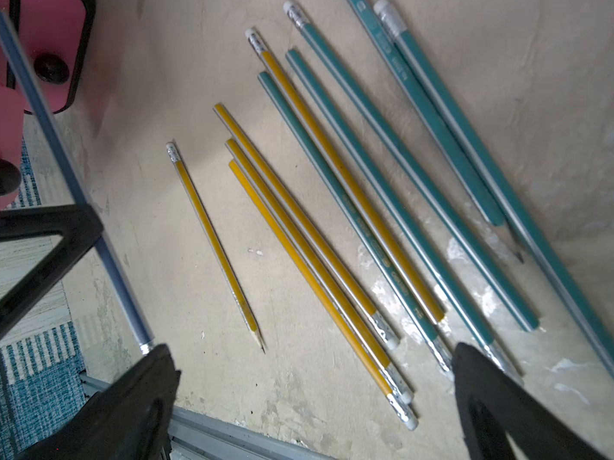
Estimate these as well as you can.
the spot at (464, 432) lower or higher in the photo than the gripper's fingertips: lower
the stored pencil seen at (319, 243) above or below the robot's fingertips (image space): above
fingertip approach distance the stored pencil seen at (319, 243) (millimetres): 82
